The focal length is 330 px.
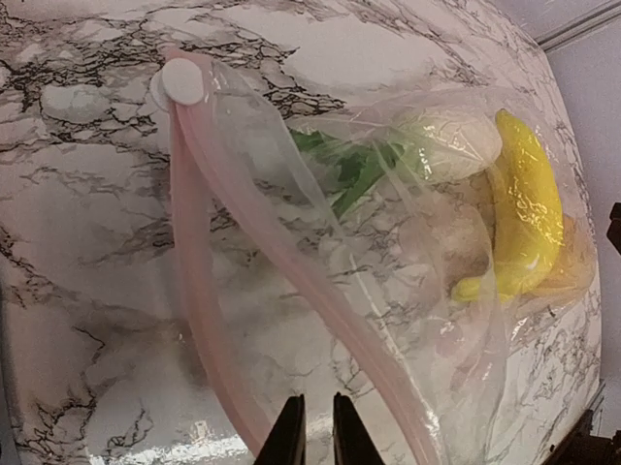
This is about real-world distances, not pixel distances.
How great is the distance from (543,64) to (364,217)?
0.600 meters

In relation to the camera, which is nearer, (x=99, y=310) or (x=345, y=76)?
(x=99, y=310)

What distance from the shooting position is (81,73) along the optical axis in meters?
0.125

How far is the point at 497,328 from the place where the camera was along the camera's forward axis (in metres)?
0.247

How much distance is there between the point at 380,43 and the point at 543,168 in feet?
0.534

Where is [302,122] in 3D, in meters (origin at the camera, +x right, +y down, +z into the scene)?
(-0.008, -0.068, 0.183)

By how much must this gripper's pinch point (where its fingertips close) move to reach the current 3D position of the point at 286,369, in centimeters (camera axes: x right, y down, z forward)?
(-1.6, 1.3, 6.4)

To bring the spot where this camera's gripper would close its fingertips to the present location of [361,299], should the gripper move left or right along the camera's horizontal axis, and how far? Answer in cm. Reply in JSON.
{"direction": "right", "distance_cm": 2.5}

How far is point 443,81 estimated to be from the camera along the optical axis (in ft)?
0.863

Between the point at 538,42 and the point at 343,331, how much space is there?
733 mm

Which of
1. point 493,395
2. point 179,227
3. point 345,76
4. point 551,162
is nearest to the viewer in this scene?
point 179,227

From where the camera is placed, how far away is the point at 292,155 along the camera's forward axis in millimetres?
177

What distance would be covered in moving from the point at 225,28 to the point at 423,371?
0.255 m

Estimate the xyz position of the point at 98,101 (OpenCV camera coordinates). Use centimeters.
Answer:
(-10.9, -6.9, 12.9)

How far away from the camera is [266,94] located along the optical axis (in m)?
0.175

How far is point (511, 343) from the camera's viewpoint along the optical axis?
25.7cm

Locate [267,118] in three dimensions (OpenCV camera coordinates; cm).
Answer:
(-2.7, -6.7, 17.3)

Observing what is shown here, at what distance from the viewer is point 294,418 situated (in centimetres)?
7.7

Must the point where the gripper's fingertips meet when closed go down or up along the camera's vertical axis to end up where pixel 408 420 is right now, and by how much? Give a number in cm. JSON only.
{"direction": "down", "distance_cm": 6.7}

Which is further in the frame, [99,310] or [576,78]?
[576,78]

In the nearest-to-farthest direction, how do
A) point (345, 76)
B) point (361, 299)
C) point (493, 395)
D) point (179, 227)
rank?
point (179, 227) < point (361, 299) < point (345, 76) < point (493, 395)

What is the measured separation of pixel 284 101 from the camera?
0.180 meters

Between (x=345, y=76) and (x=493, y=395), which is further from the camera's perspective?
(x=493, y=395)

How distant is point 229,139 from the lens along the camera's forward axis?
0.161m

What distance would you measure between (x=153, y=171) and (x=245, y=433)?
135 millimetres

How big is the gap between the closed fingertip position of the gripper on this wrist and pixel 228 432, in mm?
75

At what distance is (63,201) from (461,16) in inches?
17.66
